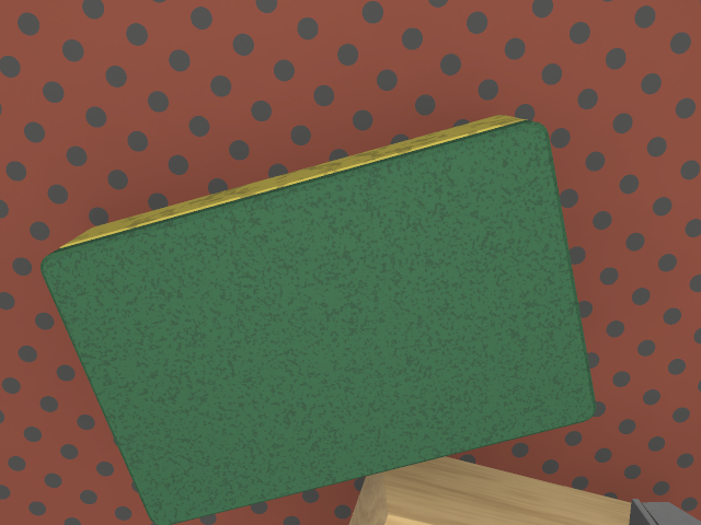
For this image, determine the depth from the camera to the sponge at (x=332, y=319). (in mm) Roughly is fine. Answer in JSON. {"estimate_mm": 127}
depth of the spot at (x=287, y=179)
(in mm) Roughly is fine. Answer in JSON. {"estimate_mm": 132}
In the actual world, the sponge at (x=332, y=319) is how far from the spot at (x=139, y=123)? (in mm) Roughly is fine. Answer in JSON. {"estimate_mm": 63}
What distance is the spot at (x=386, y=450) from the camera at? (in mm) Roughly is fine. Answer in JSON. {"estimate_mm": 136}
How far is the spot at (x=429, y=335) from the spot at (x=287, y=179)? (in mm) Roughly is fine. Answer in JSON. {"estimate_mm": 44}
